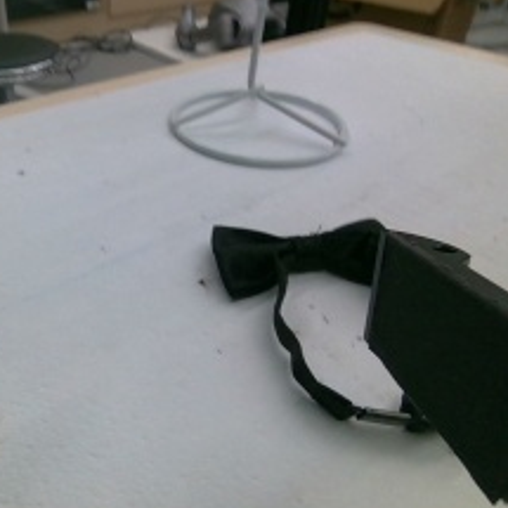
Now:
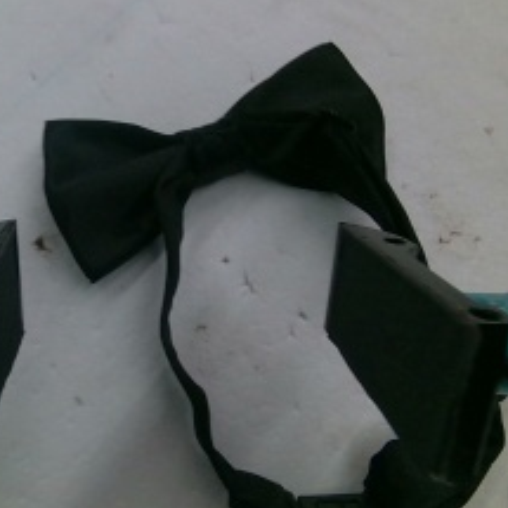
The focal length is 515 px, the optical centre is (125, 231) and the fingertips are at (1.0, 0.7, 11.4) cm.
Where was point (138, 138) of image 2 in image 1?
[266, 237]
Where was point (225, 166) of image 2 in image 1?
[314, 258]
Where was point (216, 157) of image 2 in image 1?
[309, 252]
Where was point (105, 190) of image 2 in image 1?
[246, 253]
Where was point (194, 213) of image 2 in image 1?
[294, 283]
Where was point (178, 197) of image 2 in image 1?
[286, 265]
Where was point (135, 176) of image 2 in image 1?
[263, 251]
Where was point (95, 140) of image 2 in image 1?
[242, 234]
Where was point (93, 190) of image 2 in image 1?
[238, 253]
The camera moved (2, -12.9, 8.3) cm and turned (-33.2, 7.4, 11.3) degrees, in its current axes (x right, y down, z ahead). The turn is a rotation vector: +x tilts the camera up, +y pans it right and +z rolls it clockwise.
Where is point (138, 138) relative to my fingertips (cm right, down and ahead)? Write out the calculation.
In image 1: (266, 237)
Lens distortion: small
With the camera's turn undone = (266, 237) rotated by (33.2, -7.4, -11.3) degrees = (180, -119)
Shift in y = -119 - 138 = -257 px
Pixels from centre = -119 - 231 = -350 px
Depth = (focal length · move down - pixels from centre · move ahead) / shift = (515 · (-12.9) - (-350) · 8.3) / (-257) = (-6643.5 - (-2905)) / (-257) = -3738.5 / (-257) = 14.5 cm
Right of the camera = (x - centre x) · depth / focal length = (138 - 125) · 14.5 / 515 = 0.4 cm
Down from the camera = (y - centre y) · depth / focal length = (138 - 231) · 14.5 / 515 = -2.6 cm
From the fingertips = (right, down, depth) - fingertips = (0.4, -2.6, 14.5) - (1.0, 0.7, 11.4) = (-0.6, -3.3, 3.1) cm
Between the fingers? no
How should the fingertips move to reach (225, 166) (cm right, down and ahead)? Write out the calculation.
In image 1: (314, 258)
Lens distortion: small
With the camera's turn undone = (314, 258) rotated by (33.2, -7.4, -11.3) degrees = (235, -101)
Shift in y = -101 - 166 = -267 px
Pixels from centre = -101 - 231 = -332 px
Depth = (focal length · move down - pixels from centre · move ahead) / shift = (515 · (-12.9) - (-332) · 8.3) / (-267) = (-6643.5 - (-2755.6)) / (-267) = -3887.9 / (-267) = 14.6 cm
Right of the camera = (x - centre x) · depth / focal length = (225 - 125) · 14.6 / 515 = 2.8 cm
Down from the camera = (y - centre y) · depth / focal length = (166 - 231) · 14.6 / 515 = -1.8 cm
From the fingertips = (right, down, depth) - fingertips = (2.8, -1.8, 14.6) - (1.0, 0.7, 11.4) = (1.8, -2.5, 3.2) cm
Between the fingers? no
